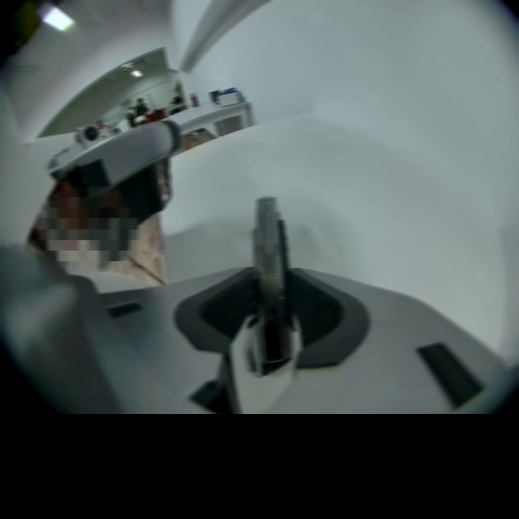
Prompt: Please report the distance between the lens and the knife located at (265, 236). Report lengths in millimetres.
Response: 117

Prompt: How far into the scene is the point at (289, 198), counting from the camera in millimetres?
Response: 193

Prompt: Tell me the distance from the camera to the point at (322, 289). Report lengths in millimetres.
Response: 69

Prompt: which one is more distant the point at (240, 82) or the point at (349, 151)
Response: point at (240, 82)

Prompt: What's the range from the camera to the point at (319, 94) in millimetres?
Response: 385

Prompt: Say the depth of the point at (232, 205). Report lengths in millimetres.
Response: 199

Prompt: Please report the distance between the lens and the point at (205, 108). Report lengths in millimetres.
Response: 913

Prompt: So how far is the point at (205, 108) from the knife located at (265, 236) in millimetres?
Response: 1241

